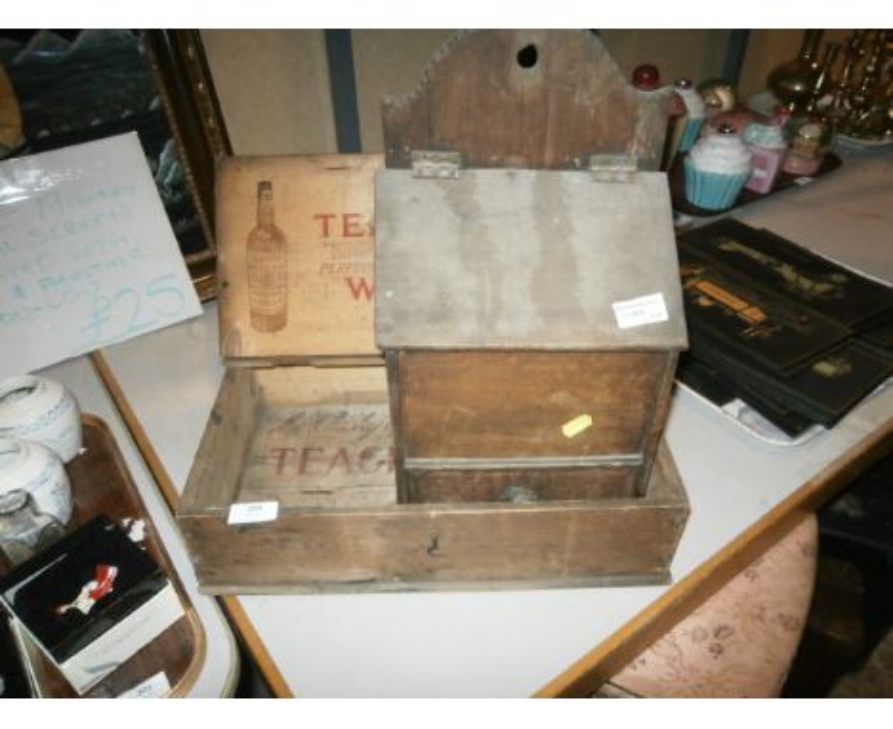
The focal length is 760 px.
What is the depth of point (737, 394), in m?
0.78
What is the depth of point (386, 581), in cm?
63.7
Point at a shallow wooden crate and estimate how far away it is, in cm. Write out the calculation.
Position in the image: (369, 512)
Edge pixels: (193, 470), (670, 554)
Size in the image = √((670 − 193)² + (554 − 470)²) = 484 px
Actual size ≈ 40.0 cm
Distance from the camera = focal length × actual size / size in the image = 760 × 40.0 / 484 = 62.8 cm
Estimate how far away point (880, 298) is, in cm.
85.0
